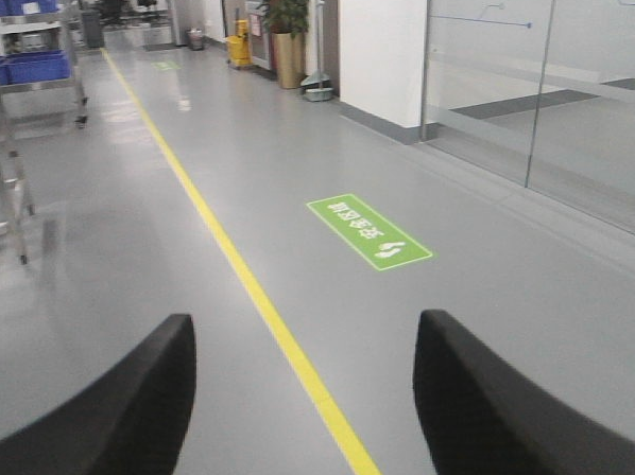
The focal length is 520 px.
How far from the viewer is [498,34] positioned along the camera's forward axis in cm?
270.8

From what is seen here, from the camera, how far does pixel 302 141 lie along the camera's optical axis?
358.9 cm

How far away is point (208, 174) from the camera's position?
3.09 m

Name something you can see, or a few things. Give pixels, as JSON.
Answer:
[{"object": "potted plant", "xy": [289, 27]}, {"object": "glass wall", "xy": [533, 85]}]

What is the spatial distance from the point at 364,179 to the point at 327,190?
0.26 m

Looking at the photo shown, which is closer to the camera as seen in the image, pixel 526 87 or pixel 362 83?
pixel 526 87

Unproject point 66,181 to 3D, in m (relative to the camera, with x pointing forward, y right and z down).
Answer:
(3.082, -1.478, -0.330)

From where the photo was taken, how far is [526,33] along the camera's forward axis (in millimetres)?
2549

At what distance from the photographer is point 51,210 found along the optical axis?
2714 mm

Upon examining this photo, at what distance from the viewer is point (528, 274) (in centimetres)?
200.6

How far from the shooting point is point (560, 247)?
7.150ft

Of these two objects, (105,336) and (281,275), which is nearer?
(105,336)

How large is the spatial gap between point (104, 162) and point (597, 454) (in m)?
3.61

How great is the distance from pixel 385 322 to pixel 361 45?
252.5 cm

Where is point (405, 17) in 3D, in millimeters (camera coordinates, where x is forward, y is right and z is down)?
(3175, 537, -1347)

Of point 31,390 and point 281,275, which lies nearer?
point 31,390

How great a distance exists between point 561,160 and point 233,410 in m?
1.96

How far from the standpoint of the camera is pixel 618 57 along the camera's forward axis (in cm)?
216.1
